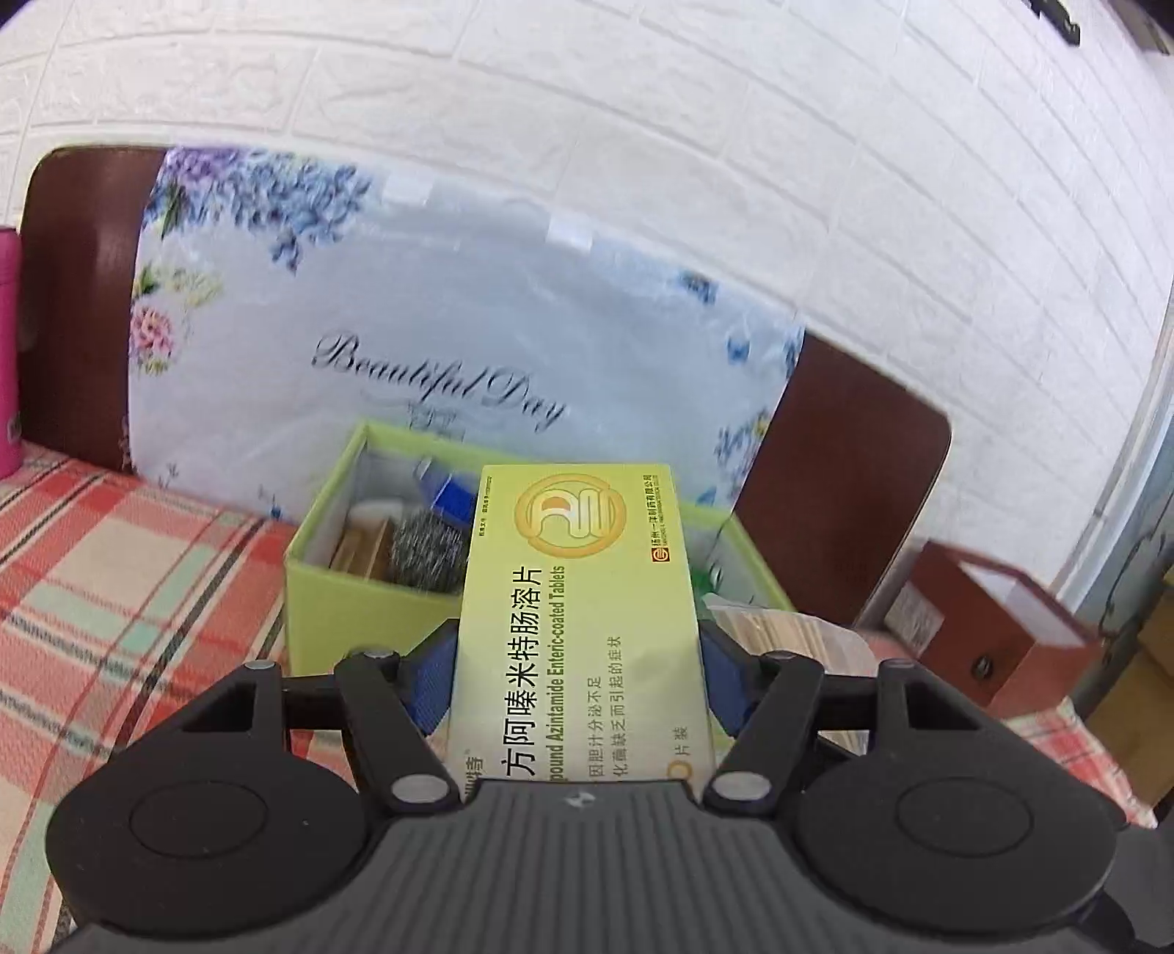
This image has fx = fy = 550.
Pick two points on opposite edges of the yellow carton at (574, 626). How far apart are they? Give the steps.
Real size ≈ 6.1 cm
Opposite edges: (460, 628), (696, 624)
Size in pixels = sqrt((696 - 460)^2 + (628 - 624)^2) = 236 px
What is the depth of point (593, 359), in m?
0.36
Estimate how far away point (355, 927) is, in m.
0.04
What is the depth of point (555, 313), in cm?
33.9
